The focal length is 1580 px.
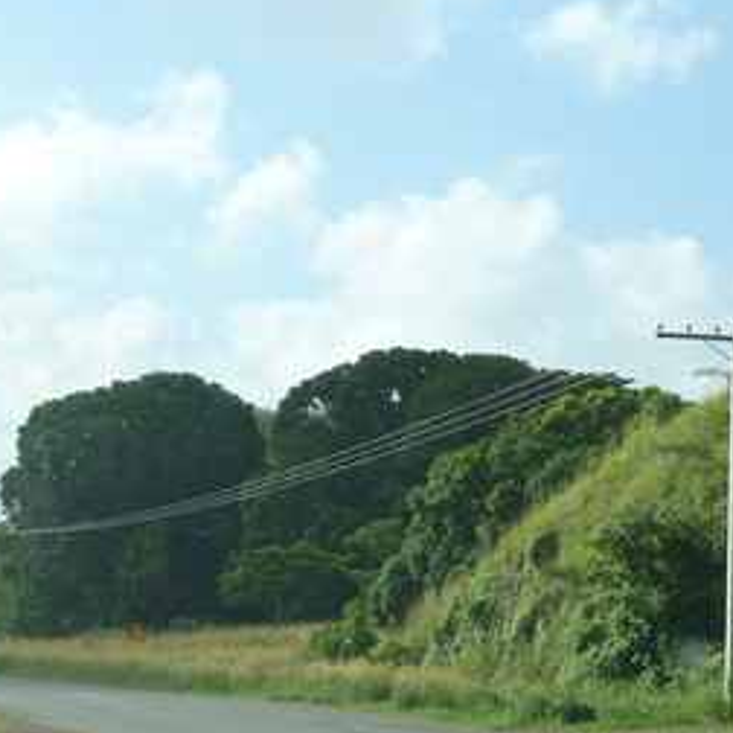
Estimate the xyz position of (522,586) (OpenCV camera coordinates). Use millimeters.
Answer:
(4820, 6770, 48668)

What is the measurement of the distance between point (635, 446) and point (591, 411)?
8242 millimetres

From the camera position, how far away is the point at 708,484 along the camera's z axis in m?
41.2

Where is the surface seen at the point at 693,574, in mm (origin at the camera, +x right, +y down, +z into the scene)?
(7830, 4967, 37796)

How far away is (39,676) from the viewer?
66.6 m

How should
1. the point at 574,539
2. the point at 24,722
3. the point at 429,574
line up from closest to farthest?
the point at 24,722, the point at 574,539, the point at 429,574

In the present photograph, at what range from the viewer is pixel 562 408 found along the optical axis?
5836cm

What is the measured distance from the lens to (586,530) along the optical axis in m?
47.3

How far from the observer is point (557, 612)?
44351 mm

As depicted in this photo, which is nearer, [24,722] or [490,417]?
[24,722]

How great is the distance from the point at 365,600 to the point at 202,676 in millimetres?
6998

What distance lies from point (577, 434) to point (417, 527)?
278 inches

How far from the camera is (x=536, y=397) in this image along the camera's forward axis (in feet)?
234

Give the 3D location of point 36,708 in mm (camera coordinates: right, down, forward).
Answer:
(-8928, 9193, 41852)

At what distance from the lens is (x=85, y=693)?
51.5 m

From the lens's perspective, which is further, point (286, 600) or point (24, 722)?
point (286, 600)

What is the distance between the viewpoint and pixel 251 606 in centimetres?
7849

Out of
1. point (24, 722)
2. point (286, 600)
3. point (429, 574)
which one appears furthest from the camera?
point (286, 600)

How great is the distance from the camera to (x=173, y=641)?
7115 centimetres

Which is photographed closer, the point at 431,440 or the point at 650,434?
the point at 650,434

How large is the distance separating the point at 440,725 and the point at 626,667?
478 centimetres

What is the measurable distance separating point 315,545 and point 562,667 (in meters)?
37.1

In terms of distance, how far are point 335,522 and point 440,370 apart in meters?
9.10
